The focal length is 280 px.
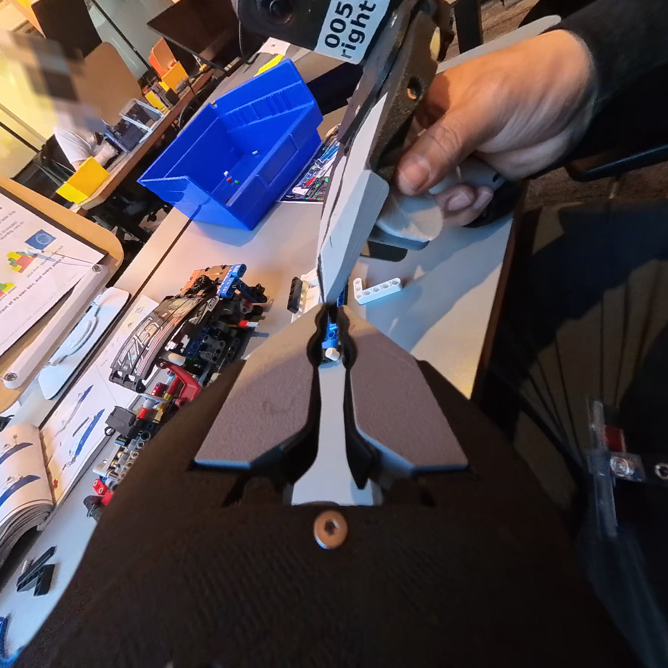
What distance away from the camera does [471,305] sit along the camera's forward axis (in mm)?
188

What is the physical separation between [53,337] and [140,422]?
1.095 feet

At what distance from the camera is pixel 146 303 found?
460mm

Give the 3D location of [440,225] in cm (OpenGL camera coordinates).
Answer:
(6.1, 6.1, -15.9)

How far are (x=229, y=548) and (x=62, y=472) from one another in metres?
0.440

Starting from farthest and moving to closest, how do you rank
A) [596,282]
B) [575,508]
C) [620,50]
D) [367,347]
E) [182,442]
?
[596,282]
[575,508]
[620,50]
[367,347]
[182,442]

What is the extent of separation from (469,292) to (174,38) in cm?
92.9

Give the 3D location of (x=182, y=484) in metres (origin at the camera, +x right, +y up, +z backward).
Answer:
(-0.033, -0.032, -0.060)

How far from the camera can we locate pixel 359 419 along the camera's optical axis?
7.5 centimetres

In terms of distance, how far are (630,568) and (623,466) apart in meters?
0.052

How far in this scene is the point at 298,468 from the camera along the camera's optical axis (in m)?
0.073

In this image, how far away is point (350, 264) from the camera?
14.2cm

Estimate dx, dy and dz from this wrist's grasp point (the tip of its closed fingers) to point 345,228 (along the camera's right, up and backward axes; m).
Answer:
(0.006, 0.037, 0.015)

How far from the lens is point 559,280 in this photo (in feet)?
0.835

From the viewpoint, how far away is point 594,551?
6.51 inches

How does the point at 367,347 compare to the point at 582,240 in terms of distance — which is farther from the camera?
the point at 582,240

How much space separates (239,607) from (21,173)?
375.4 cm

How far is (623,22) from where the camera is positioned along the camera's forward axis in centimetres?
13.3

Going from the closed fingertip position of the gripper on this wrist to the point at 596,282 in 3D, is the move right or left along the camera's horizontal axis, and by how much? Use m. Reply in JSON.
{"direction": "right", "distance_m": 0.226}

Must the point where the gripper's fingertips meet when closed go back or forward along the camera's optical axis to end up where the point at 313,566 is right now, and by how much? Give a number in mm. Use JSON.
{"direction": "back", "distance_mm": 107}

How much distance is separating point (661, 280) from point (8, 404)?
74.6cm

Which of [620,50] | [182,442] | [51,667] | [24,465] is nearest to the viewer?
[51,667]

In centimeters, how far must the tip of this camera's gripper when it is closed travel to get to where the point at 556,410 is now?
19.8

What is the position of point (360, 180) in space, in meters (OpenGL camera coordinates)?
(0.012, 0.071, -0.130)

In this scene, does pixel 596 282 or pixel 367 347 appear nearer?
pixel 367 347

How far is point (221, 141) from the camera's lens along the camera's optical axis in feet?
1.880

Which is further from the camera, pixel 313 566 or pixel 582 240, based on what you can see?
pixel 582 240
